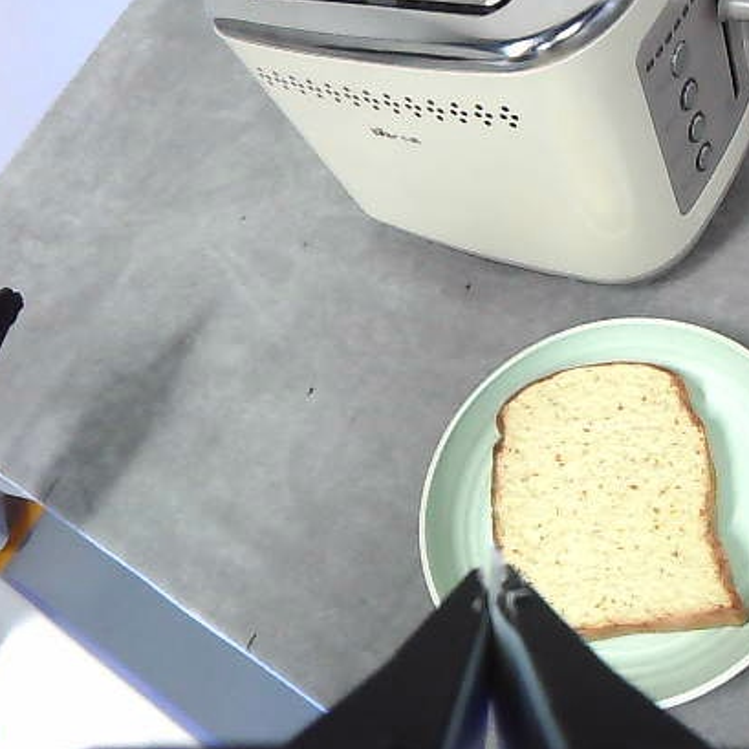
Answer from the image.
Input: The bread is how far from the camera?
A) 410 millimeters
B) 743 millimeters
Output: A
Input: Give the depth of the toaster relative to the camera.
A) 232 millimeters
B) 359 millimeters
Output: B
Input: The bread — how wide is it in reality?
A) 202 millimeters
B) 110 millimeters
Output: B
